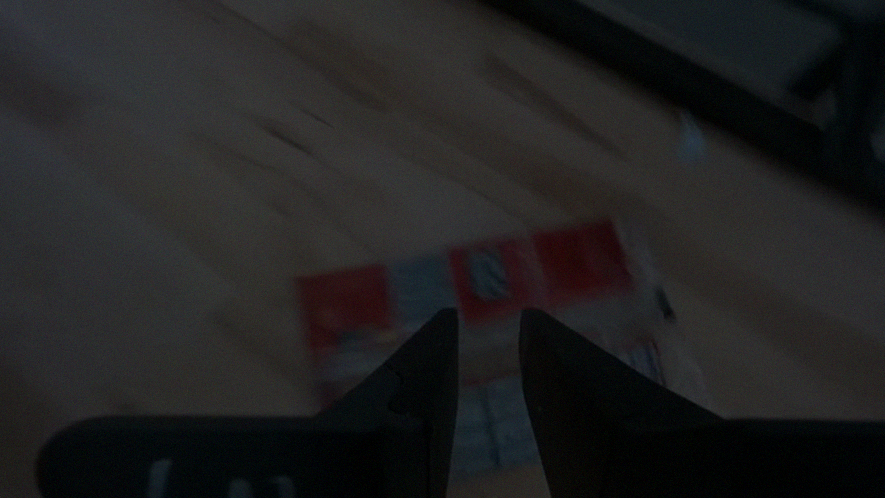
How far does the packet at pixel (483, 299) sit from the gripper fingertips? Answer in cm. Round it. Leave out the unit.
10
